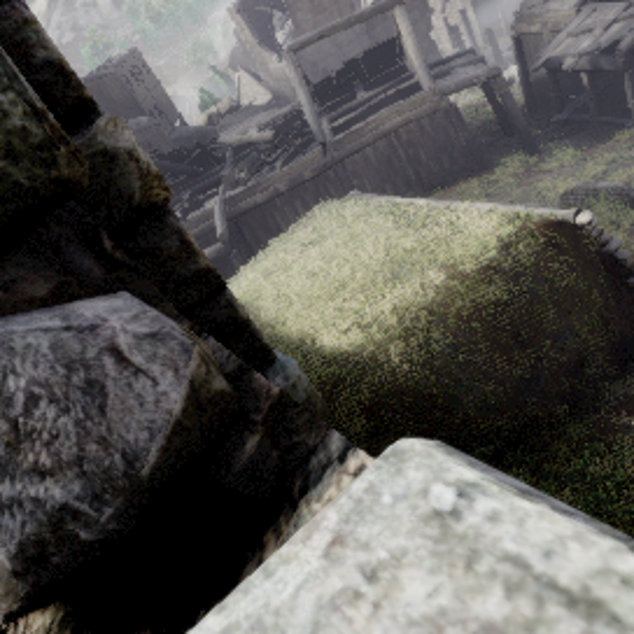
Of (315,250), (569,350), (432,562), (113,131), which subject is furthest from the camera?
(315,250)

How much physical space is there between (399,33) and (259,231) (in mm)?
10821

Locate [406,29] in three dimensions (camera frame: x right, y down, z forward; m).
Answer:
(3.65, -11.05, 30.83)

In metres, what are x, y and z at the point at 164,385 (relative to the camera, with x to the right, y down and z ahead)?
(-0.24, 0.12, 1.21)

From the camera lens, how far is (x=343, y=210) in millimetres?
17595

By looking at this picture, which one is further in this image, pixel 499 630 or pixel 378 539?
pixel 378 539

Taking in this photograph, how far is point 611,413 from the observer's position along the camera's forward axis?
472 inches

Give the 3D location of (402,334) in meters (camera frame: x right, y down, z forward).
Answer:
(1.46, 0.35, 12.47)

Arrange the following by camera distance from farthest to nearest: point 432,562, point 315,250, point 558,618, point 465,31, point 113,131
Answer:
point 465,31 → point 315,250 → point 113,131 → point 432,562 → point 558,618

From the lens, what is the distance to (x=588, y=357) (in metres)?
12.6

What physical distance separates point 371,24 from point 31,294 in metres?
56.4

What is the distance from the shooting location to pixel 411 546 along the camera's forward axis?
85 cm

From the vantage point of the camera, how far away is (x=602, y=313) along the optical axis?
12.9m

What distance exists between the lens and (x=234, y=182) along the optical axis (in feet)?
103

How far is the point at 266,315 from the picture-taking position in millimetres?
15063

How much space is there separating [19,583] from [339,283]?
12965mm

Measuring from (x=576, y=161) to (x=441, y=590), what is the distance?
2835cm

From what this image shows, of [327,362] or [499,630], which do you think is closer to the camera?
[499,630]

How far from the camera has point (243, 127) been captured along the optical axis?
51.5 meters

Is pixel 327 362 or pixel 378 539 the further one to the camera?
pixel 327 362

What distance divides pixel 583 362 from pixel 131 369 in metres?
12.4

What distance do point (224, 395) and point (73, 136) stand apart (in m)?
1.36

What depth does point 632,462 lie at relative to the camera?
1069 centimetres
